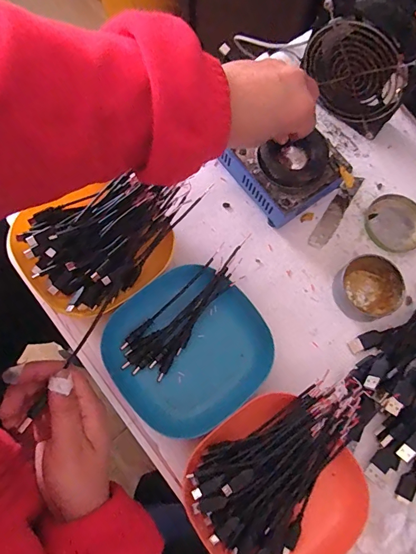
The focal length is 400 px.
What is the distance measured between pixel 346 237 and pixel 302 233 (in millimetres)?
49

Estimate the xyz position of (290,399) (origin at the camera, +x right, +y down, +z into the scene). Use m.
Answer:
(0.074, 0.109, 0.355)

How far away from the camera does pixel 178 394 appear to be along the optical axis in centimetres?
37.3

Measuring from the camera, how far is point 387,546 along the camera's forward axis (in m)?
0.337

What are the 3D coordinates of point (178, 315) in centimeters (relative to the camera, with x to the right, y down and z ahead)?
(-2.9, 3.7, 38.5)

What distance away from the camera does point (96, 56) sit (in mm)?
251

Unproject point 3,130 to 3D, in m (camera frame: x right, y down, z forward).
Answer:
(-0.125, -0.090, 0.245)

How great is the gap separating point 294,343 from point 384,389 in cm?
8.9

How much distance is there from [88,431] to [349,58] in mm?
436

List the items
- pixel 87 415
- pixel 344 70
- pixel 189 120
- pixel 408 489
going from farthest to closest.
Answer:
pixel 344 70
pixel 408 489
pixel 87 415
pixel 189 120

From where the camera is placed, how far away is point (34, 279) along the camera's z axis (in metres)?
0.382

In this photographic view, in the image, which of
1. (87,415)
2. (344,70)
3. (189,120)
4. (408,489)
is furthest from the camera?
(344,70)

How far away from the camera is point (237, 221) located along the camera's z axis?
0.437 meters

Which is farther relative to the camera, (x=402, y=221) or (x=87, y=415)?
(x=402, y=221)

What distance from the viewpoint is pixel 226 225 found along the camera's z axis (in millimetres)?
436

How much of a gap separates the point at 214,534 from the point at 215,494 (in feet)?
0.104

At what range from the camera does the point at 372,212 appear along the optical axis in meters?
0.447

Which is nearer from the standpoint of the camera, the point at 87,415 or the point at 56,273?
the point at 87,415

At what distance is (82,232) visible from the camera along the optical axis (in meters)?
0.388

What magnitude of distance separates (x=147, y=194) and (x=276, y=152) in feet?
0.446

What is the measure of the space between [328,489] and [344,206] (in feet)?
0.947

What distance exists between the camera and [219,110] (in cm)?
28.0

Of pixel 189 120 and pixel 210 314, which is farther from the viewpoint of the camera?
pixel 210 314
